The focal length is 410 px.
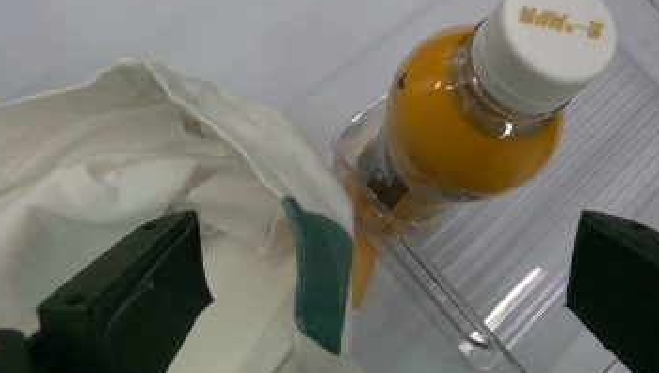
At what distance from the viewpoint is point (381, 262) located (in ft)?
0.803

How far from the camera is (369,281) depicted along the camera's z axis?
0.792 ft

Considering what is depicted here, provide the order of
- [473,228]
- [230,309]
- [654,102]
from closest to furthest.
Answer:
[230,309] → [473,228] → [654,102]

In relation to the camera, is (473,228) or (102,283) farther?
(473,228)

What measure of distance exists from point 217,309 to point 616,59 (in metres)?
0.330

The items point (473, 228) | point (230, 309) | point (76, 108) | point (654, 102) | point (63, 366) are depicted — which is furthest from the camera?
point (654, 102)

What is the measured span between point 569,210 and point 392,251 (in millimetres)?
126

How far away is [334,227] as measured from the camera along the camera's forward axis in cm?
15.3

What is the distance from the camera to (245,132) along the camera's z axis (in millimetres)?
167

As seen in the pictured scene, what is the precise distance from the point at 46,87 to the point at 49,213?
13.7 cm

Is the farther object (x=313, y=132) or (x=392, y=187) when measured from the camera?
(x=313, y=132)

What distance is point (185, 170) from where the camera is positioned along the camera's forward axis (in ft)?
0.574

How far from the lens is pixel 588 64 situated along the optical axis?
0.092 m

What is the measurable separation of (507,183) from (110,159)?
0.506ft

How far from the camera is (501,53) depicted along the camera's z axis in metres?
0.096

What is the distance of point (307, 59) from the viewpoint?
0.274 metres

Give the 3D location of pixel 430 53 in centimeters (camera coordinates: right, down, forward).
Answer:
(3.2, -4.1, 12.8)

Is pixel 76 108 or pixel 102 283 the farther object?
pixel 76 108

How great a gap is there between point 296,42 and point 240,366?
204mm

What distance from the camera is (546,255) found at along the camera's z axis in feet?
0.842

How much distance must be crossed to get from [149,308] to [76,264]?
12.2cm

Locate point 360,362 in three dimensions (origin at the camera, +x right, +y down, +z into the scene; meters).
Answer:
(0.018, 0.102, 0.231)

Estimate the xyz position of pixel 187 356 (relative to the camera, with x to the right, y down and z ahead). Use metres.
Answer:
(-0.077, 0.093, 0.221)
